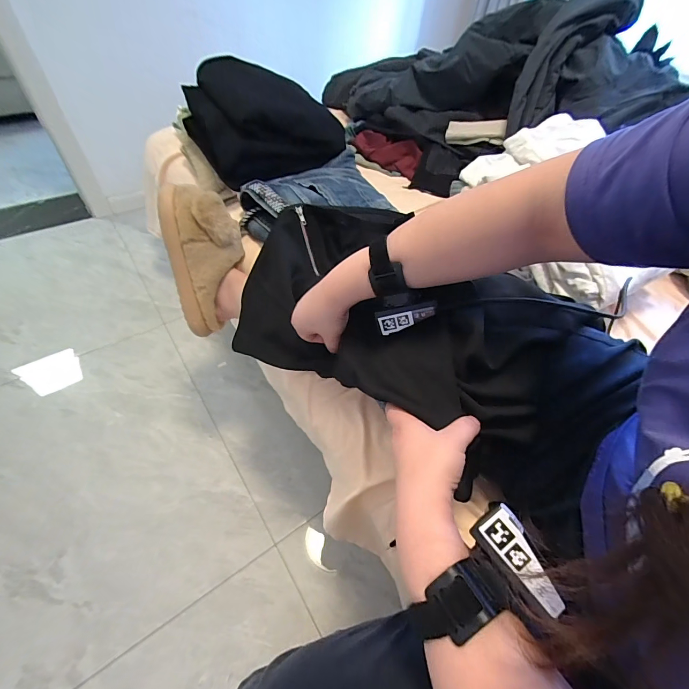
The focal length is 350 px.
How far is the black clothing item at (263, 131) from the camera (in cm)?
83.9
